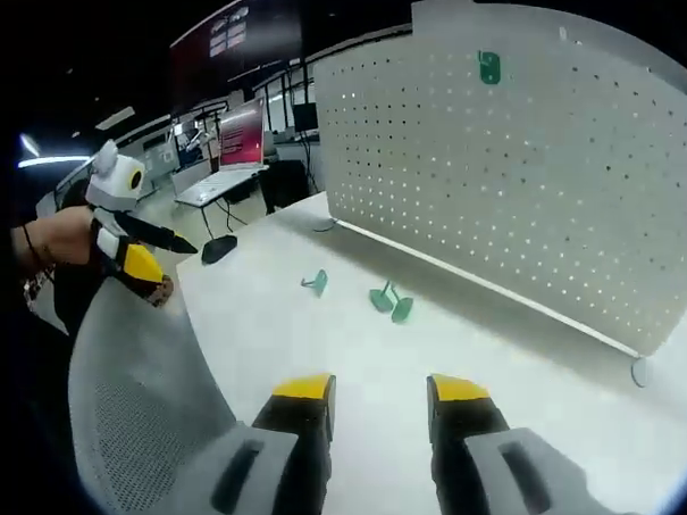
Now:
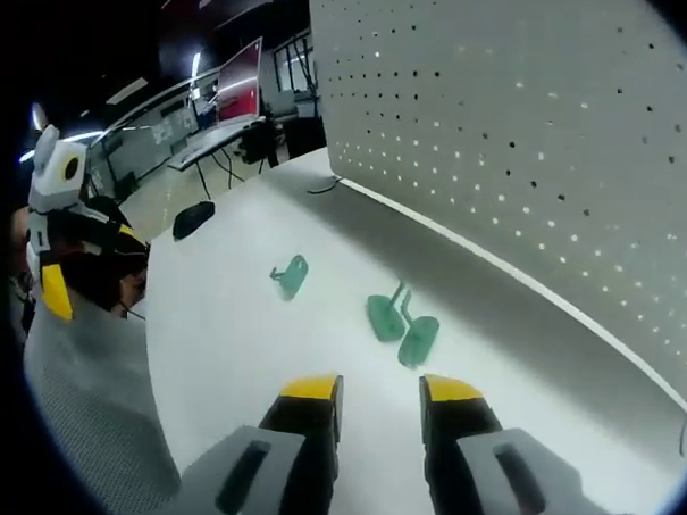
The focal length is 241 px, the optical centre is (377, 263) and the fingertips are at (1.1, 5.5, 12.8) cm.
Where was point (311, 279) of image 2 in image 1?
[331, 286]
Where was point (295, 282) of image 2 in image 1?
[321, 287]
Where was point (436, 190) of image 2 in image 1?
[416, 230]
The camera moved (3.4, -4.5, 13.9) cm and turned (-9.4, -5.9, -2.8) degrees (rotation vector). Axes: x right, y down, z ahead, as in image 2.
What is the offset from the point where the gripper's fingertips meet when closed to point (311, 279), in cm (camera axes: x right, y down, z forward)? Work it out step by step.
In image 1: (331, 286)
Lens distortion: small
Corrected for the turn = (331, 286) rotated by (9.4, 5.9, 2.8) degrees = (356, 245)
Parallax in x = 356 − 311 = 45 px
Pixels from centre = 356 − 377 = -21 px
Depth = (focal length × move right − pixels from centre × move ahead) ÷ parallax = (241 × 3.4 − (-21) × 13.9) ÷ 45 = (819.4 − (-291.9)) ÷ 45 = 1111.3 ÷ 45 = 24.7 cm
Right of the camera = (x − centre x) × depth ÷ focal length = (311 − 377) × 24.7 ÷ 241 = -6.8 cm
Down from the camera = (y − centre y) × depth ÷ focal length = (279 − 263) × 24.7 ÷ 241 = 1.6 cm
Offset = (right, down, depth) − fingertips = (-6.8, 1.6, 24.7) − (1.1, 5.5, 12.8) = (-7.9, -3.9, 11.9) cm
Between the fingers? no
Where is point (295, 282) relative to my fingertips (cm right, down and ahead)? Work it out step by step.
In image 1: (321, 287)
Lens distortion: small
Corrected for the turn = (321, 287) rotated by (9.4, 5.9, 2.8) degrees = (347, 245)
Parallax in x = 347 − 295 = 52 px
Pixels from centre = 347 − 377 = -30 px
Depth = (focal length × move right − pixels from centre × move ahead) ÷ parallax = (241 × 3.4 − (-30) × 13.9) ÷ 52 = (819.4 − (-417)) ÷ 52 = 1236.4 ÷ 52 = 23.8 cm
Right of the camera ≈ -8.4 cm
Down from the camera ≈ 2.0 cm
Offset = (right, down, depth) − fingertips = (-8.4, 2.0, 23.8) − (1.1, 5.5, 12.8) = (-9.5, -3.5, 11.0) cm
Between the fingers? no
